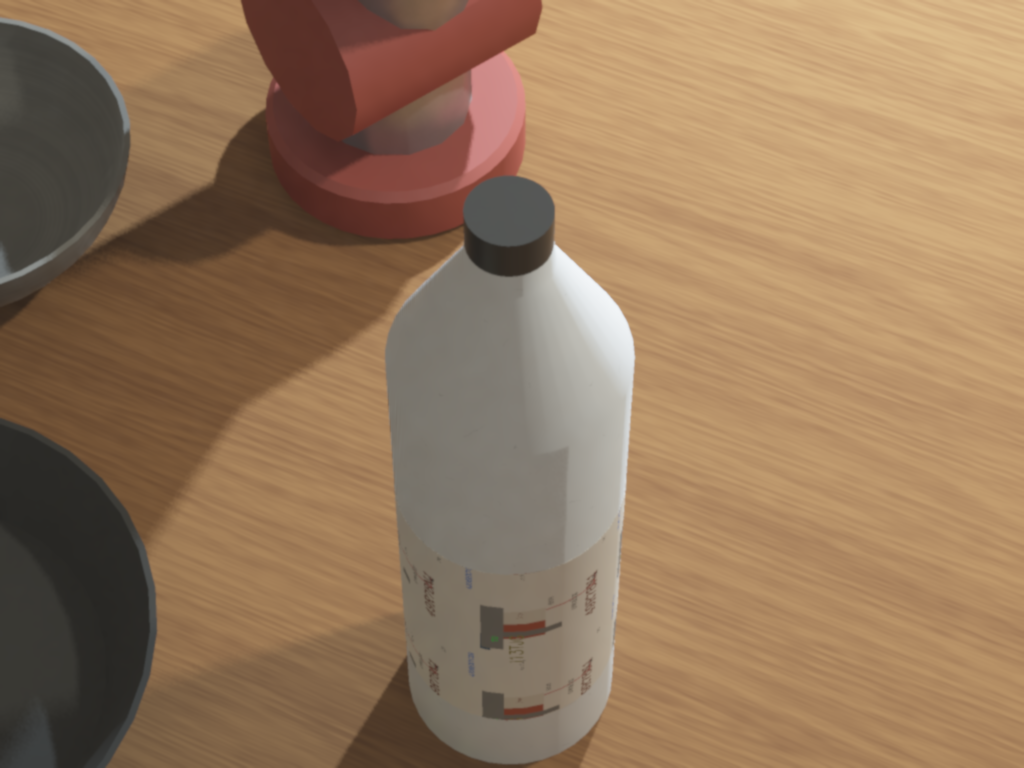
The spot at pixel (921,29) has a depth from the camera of 1238 millimeters.
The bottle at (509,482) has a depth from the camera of 812 millimeters.
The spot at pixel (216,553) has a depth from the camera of 1049 millimeters.
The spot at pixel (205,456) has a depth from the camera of 1079 millimeters.
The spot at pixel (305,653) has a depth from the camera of 1019 millimeters.
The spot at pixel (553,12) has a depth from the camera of 1245 millimeters.
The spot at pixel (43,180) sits 1169 millimeters from the camera.
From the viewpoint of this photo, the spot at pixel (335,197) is 1134 millimeters away.
